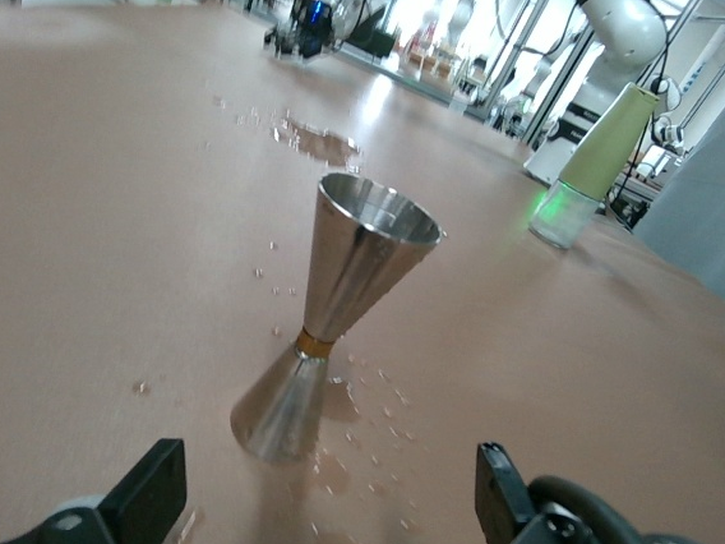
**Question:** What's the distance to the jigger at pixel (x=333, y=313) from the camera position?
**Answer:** about 19.1 centimeters

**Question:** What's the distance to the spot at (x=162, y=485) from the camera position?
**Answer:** about 13.4 centimeters

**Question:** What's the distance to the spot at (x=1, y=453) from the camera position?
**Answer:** about 16.7 centimeters

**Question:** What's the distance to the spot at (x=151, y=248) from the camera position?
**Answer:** about 30.4 centimeters

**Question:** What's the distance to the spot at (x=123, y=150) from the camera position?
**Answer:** about 40.2 centimeters

